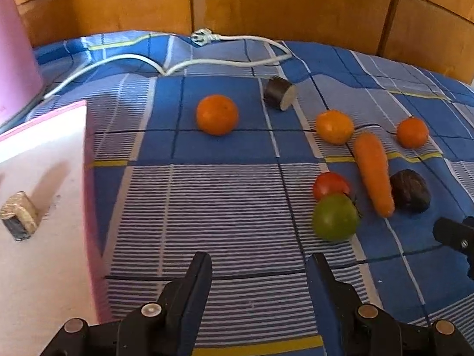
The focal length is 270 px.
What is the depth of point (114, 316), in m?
0.130
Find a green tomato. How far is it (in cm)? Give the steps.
Pixel: (336, 218)
Opposite edges: (335, 193), (335, 241)
Size in pixels = 241 - 193 = 48 px
Physical size ≈ 3.2 cm
Depth = focal length × physical size / size in pixels = 270 × 3.2 / 48 = 18.0 cm
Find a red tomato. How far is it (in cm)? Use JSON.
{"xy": [329, 182], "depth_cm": 19.9}
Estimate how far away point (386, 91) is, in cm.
36.6
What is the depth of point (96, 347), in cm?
6.0
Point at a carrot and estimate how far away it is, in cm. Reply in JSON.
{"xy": [370, 154], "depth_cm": 22.8}
